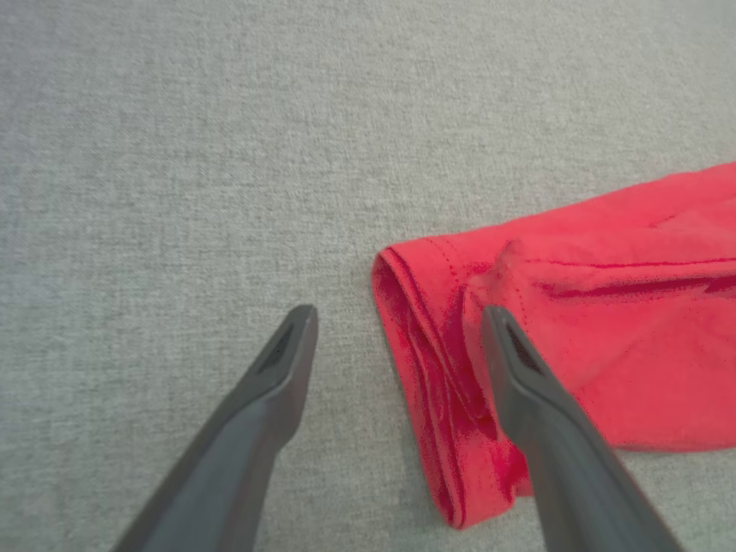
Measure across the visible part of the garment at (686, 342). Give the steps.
True span ≈ 11.1 cm
Endpoints: (641, 185), (716, 448)
Apparent span = √((716 − 641)² + (448 − 185)²) = 273 px
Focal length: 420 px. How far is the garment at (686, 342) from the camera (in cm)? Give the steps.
Distance from the camera = focal length × true span ÷ apparent span = 420 × 11.1 ÷ 273 = 17.1 cm
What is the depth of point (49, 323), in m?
0.113
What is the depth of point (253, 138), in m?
0.149
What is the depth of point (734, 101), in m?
0.251
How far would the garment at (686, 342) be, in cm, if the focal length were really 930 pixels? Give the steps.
Distance from the camera = focal length × true span ÷ apparent span = 930 × 11.1 ÷ 273 = 37.8 cm
